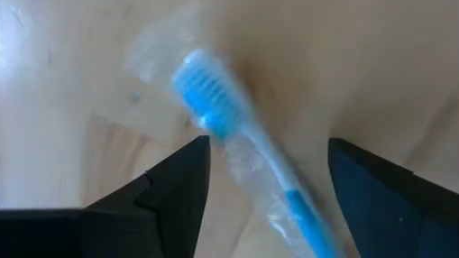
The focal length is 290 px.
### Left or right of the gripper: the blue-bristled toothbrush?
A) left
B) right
A)

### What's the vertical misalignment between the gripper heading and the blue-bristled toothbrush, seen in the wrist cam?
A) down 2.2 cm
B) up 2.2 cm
B)

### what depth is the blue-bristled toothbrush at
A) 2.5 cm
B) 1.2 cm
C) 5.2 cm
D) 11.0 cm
D)

